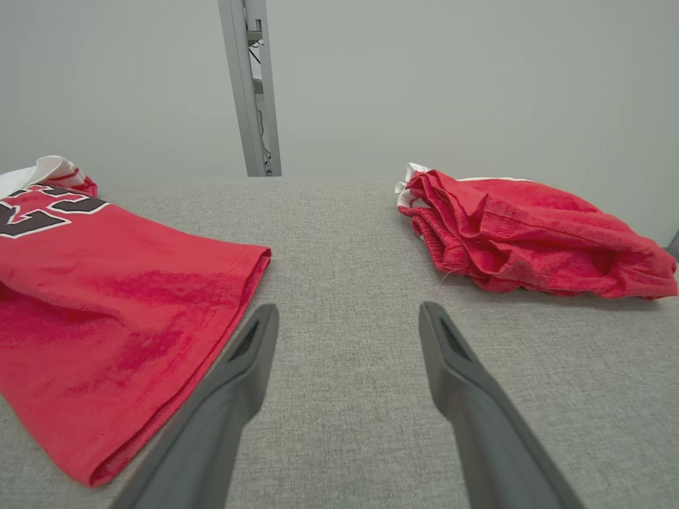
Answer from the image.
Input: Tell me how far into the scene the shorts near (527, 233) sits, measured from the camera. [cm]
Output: The shorts near (527, 233) sits about 20.1 centimeters away.
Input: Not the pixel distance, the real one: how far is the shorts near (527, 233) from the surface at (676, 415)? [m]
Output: The distance is about 0.116 meters.
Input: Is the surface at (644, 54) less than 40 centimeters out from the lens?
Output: No.
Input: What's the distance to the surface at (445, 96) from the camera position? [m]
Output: Looks like 0.642 meters.
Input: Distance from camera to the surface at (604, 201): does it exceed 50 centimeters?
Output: Yes.
